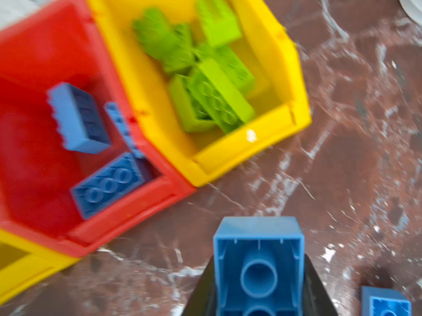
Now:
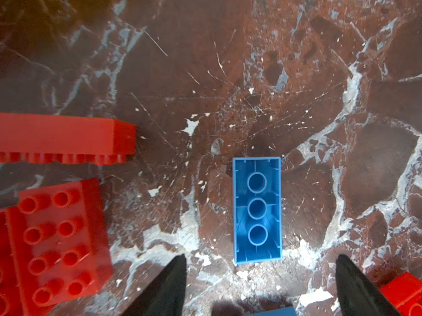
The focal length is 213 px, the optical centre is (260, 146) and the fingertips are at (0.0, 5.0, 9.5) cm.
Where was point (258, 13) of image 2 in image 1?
[382, 167]
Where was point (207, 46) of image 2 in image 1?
[342, 192]
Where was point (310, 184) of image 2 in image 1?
out of view
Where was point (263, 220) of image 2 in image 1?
out of view
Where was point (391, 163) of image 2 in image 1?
out of view
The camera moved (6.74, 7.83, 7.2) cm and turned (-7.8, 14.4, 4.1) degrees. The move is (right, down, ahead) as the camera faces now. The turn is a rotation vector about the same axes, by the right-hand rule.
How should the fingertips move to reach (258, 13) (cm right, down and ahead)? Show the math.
Same point in image 1: (382, 167)
Lens distortion: small, but non-square pixels can throw off triangulation
Depth by eye ≈ 16.5 cm
Right of the camera ≈ -0.2 cm
Down from the camera ≈ -9.6 cm
From the fingertips = (right, down, depth) − fingertips = (-0.2, -9.6, 16.5) − (0.0, 5.0, 9.5) = (-0.2, -14.6, 7.0) cm
Between the fingers? no
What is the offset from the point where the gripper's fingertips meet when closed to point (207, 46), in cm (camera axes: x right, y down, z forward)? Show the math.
Same point in image 1: (342, 192)
Lens distortion: small, but non-square pixels can throw off triangulation
Depth by eye ≈ 15.8 cm
Right of the camera ≈ -3.9 cm
Down from the camera ≈ -6.9 cm
From the fingertips = (right, down, depth) − fingertips = (-3.9, -6.9, 15.8) − (0.0, 5.0, 9.5) = (-3.9, -11.9, 6.3) cm
Between the fingers? no
